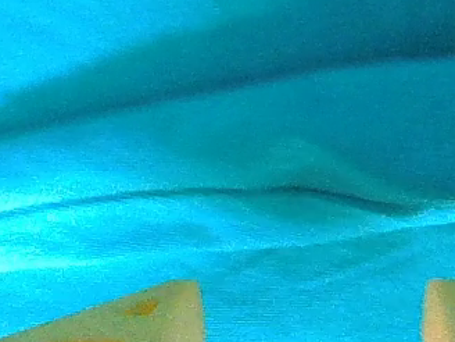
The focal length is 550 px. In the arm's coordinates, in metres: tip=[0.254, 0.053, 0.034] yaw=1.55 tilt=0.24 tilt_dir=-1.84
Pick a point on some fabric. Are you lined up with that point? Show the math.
Fabric: pixel (310, 42)
Going straight down, the gripper lands at: (342, 213)
Gap right in the image: about -0.007 m
Gap up in the image: about 0.038 m
Image right, in the arm's axes = (cos(yaw), sin(yaw)) = (cos(1.55), sin(1.55)) = (0.021, 1.000)
Image up, in the arm's axes = (-sin(yaw), cos(yaw)) = (-1.000, 0.021)
Move = gap right * image right + gap up * image up = -0.007 * (0.021, 1.000) + 0.038 * (-1.000, 0.021) = (-0.038, -0.006) m
New position = tip + move = (0.254, 0.053) + (-0.038, -0.006) = (0.216, 0.047) m
Length of the move = sqrt((-0.038)^2 + (-0.006)^2) = 0.038 m
Lined up (within 0.02 m)? 0.038 >= 0.02, so no
